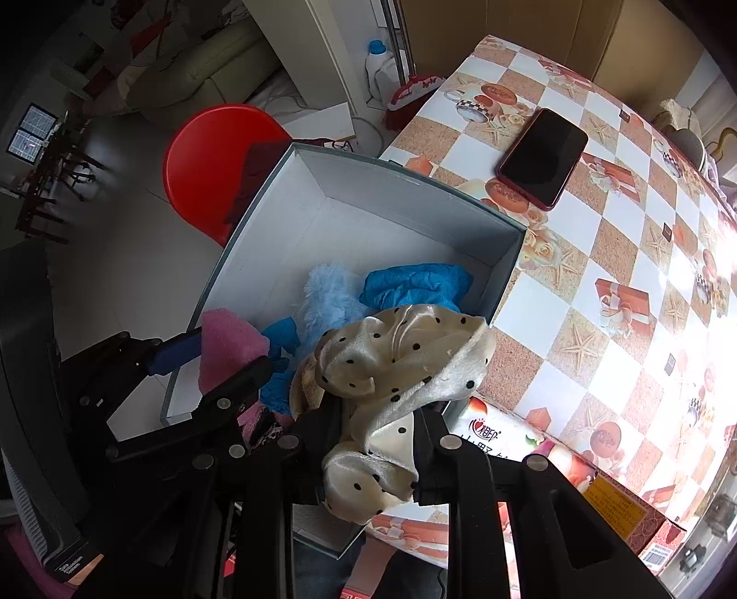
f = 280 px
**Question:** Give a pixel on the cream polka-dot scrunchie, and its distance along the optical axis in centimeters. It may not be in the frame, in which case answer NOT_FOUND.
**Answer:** (401, 364), 9.4 cm

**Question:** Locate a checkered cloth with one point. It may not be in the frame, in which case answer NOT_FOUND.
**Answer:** (599, 286)

